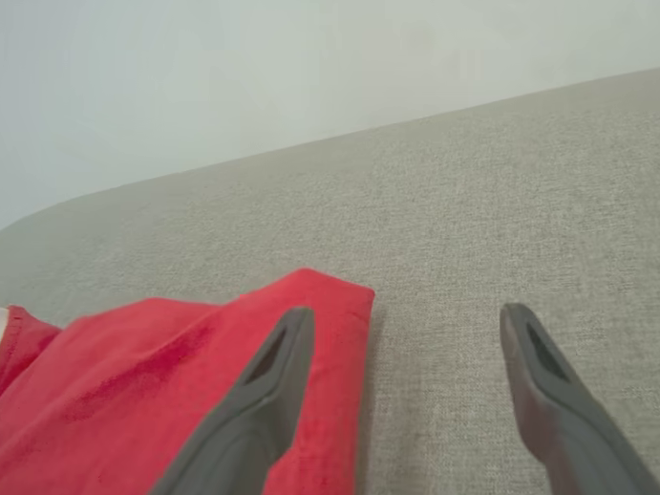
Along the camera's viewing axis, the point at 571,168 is 238 millimetres out.
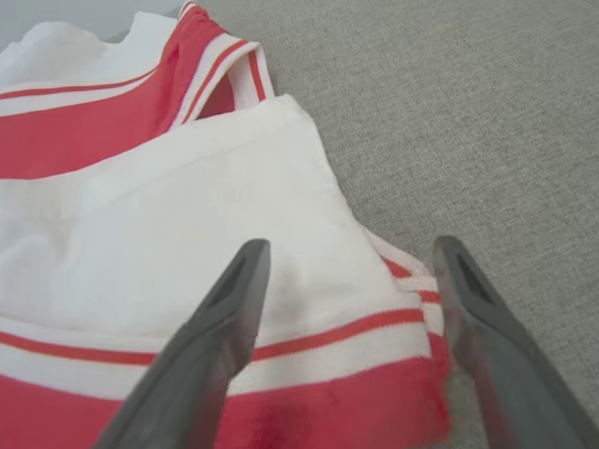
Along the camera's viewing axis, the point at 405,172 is 148 millimetres out.
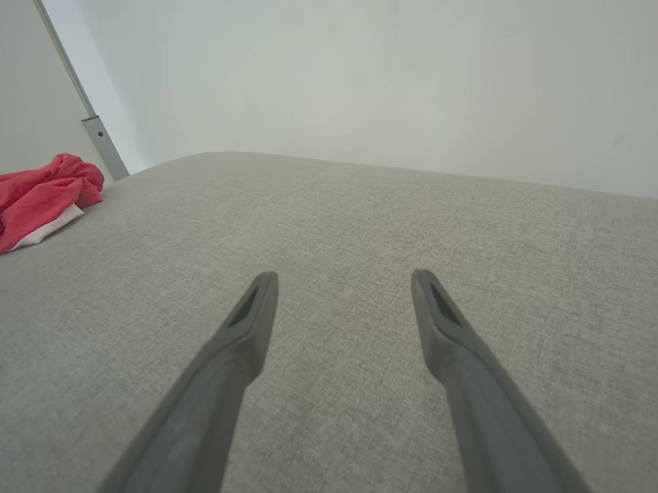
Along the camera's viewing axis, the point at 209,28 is 651 millimetres out.
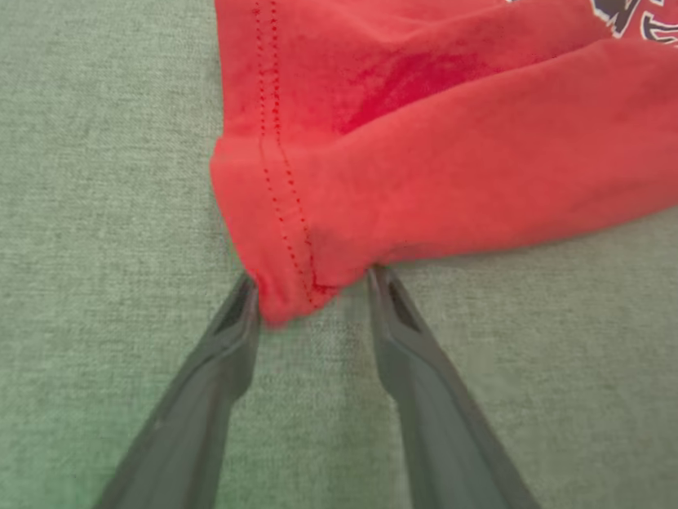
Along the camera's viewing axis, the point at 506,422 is 106 millimetres out.
